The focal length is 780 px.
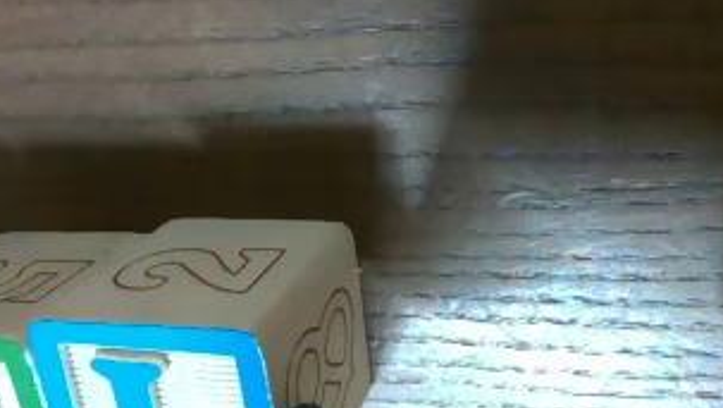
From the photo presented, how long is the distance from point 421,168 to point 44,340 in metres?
0.05

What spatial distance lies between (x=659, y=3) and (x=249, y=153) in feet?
0.20

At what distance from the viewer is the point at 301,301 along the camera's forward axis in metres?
0.10

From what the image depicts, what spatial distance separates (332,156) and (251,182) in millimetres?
14

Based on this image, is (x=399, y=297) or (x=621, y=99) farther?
(x=399, y=297)

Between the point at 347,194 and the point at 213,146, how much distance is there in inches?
0.82

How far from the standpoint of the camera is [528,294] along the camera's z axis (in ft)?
0.36

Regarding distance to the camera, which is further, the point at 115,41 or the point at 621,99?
the point at 115,41

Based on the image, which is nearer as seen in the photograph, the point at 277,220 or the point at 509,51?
the point at 509,51

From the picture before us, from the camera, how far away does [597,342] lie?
0.11 metres

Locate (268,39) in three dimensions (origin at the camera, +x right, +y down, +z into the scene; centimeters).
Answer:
(-1.2, -2.2, 10.8)

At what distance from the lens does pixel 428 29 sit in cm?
10.0

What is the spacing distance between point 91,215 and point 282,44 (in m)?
0.04

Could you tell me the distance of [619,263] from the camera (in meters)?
0.10

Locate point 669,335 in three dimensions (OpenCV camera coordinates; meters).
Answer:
(0.044, 0.019, 0.105)

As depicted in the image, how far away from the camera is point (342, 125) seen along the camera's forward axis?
0.11 m

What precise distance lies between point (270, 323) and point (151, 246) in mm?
30

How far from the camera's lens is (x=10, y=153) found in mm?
130

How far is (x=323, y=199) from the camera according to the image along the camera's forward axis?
11.5 centimetres

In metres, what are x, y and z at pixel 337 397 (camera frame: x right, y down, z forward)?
(-0.003, 0.027, 0.110)

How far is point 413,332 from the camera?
0.390 ft
